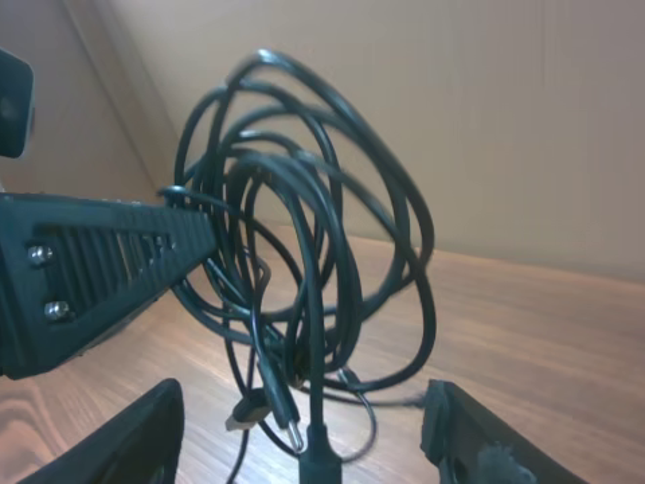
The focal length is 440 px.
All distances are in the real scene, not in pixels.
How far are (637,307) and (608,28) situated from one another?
0.33 meters

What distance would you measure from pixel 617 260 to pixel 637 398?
0.20 metres

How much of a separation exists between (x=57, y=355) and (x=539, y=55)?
0.56m

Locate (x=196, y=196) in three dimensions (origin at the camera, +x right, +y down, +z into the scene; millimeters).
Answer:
(-49, -18, 170)

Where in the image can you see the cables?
(303,230)

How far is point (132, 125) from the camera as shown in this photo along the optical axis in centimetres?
98.8

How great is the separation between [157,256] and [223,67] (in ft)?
2.49

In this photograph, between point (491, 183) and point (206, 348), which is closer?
point (491, 183)

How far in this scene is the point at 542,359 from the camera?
20.39 inches

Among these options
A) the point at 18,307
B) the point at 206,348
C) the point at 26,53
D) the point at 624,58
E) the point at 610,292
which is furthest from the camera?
the point at 26,53

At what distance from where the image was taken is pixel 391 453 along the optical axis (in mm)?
471

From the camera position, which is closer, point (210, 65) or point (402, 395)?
point (402, 395)

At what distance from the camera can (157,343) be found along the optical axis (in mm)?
755

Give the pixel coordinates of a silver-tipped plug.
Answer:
(276, 401)

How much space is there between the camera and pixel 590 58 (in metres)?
0.48

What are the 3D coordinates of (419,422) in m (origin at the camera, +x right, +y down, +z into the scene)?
(0.109, 0.203, 0.492)

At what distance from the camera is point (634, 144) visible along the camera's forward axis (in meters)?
0.50

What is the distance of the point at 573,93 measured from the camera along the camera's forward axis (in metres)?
0.51

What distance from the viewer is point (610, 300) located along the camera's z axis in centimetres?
56.1
